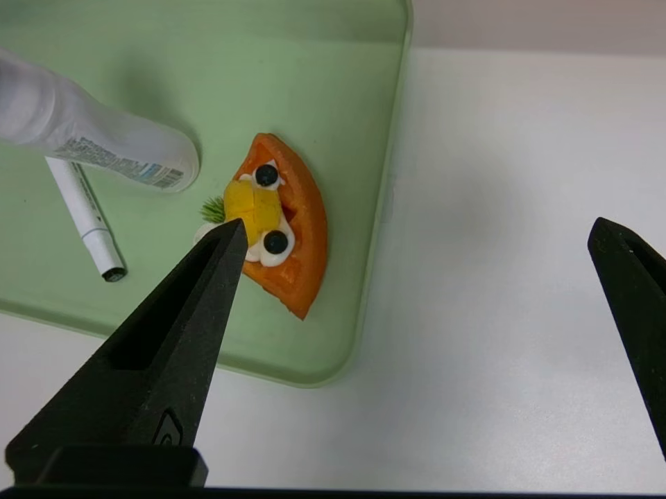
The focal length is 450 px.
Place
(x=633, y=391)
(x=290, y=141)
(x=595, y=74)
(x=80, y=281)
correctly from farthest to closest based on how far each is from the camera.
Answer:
1. (x=80, y=281)
2. (x=290, y=141)
3. (x=595, y=74)
4. (x=633, y=391)

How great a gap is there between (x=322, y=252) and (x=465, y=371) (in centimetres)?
11.1

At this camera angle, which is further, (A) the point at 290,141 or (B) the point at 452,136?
(A) the point at 290,141

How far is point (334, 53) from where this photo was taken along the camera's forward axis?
307mm

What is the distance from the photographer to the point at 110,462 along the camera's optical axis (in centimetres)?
5.7

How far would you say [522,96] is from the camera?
0.265 metres

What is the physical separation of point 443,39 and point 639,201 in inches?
6.16

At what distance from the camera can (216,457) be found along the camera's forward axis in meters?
0.307

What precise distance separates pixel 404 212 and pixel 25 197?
0.304 meters

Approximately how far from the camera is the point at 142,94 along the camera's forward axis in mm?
353

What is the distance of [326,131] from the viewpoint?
0.303 metres

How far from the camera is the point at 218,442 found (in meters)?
0.308

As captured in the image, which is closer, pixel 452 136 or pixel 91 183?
pixel 452 136

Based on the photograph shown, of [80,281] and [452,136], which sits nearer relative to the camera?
[452,136]

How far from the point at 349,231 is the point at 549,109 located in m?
0.143

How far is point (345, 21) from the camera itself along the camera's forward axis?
307 millimetres

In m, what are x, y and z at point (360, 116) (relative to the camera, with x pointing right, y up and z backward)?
(0.019, 0.087, -0.296)

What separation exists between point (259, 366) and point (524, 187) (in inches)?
7.98

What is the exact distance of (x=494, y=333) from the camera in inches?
10.14

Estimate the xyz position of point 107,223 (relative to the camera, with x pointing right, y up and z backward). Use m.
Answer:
(-0.166, 0.019, -0.352)

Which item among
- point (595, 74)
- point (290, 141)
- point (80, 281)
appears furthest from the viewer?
point (80, 281)

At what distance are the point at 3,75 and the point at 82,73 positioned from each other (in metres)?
0.188

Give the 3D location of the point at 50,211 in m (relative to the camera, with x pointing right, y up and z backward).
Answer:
(-0.217, 0.030, -0.370)
